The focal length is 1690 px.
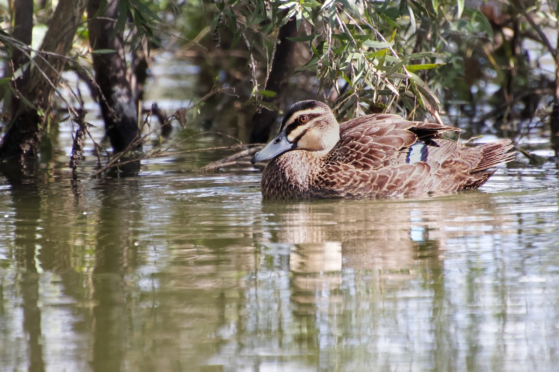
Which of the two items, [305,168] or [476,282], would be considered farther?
[305,168]

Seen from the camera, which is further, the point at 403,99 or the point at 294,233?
the point at 403,99

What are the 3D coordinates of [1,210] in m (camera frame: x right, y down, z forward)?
(-2.12, 0.19, 12.90)

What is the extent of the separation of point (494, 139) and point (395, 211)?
8010 millimetres

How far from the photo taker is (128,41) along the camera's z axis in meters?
22.8

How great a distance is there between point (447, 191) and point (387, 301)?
7.05 metres

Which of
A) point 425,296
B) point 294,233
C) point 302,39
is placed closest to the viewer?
point 425,296

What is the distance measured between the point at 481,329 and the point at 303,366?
1.00 metres

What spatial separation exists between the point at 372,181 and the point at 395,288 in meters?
5.78

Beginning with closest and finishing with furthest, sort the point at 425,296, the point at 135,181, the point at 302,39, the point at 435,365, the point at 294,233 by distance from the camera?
1. the point at 435,365
2. the point at 425,296
3. the point at 294,233
4. the point at 302,39
5. the point at 135,181

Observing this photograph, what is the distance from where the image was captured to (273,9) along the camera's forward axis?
1354cm

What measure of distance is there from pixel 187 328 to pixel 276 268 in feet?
6.32

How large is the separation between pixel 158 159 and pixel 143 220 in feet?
24.8

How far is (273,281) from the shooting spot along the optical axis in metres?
8.44

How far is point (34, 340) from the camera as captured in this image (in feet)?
22.6

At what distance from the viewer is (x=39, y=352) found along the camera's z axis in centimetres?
663

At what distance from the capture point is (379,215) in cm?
1202

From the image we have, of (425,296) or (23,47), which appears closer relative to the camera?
(425,296)

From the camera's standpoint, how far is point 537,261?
29.4 feet

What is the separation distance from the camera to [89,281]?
8.62 metres

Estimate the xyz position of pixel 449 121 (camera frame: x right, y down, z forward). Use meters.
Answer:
(2.35, -0.89, 23.36)

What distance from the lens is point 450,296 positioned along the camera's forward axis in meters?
7.80

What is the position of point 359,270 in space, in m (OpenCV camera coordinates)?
(0.41, 0.44, 8.75)
